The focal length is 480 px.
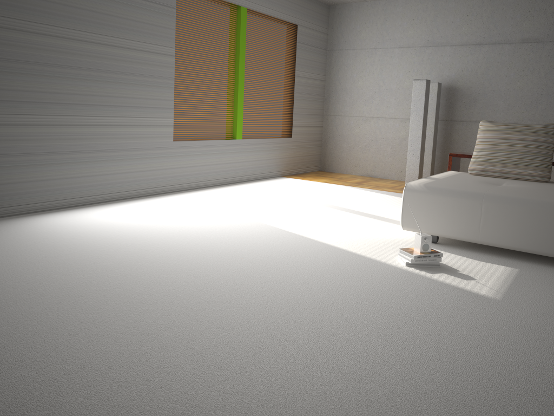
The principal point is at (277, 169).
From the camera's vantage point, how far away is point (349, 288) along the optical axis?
10.0 ft

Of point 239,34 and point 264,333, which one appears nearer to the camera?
point 264,333

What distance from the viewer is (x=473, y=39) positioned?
7.61 metres

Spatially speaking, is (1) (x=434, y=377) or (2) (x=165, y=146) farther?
(2) (x=165, y=146)

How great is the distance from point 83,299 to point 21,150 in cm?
246

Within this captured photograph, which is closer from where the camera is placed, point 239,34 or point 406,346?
point 406,346

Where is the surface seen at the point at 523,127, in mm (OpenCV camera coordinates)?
(2631, -455, 5106)

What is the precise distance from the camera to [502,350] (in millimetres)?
2323

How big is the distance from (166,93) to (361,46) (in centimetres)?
421

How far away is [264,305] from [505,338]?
50.2 inches

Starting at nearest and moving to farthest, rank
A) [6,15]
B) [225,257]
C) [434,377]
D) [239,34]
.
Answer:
[434,377]
[225,257]
[6,15]
[239,34]

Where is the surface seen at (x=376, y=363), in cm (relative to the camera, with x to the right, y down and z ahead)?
(45, 87, 214)

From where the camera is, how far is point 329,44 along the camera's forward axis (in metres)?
9.07

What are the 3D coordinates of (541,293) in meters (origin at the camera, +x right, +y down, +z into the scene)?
(1.73, 0.81, 3.13)

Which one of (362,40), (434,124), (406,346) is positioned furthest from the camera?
(362,40)

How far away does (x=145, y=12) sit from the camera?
556 cm

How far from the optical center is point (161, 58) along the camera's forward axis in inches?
229

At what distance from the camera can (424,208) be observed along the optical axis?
166 inches

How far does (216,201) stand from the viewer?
5.77 meters

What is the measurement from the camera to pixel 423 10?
8.02m

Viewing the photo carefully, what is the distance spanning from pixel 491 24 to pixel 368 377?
6.92 m

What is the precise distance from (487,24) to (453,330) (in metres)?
6.32

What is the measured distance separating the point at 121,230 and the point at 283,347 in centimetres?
243
